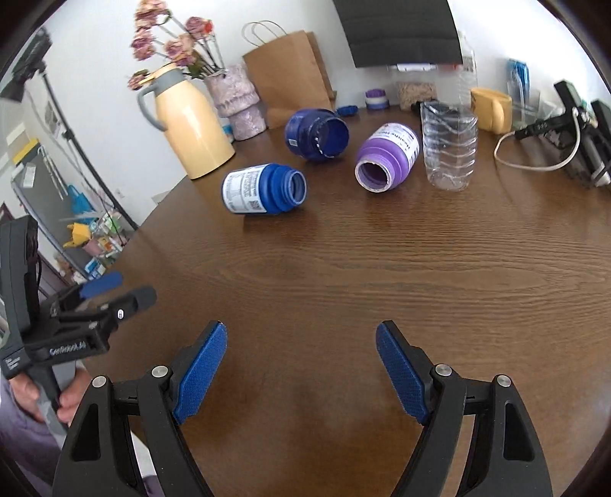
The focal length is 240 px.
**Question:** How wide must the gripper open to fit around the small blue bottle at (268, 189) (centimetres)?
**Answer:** 5.7 cm

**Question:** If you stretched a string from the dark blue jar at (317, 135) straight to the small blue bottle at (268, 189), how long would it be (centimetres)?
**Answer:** 12.0 cm

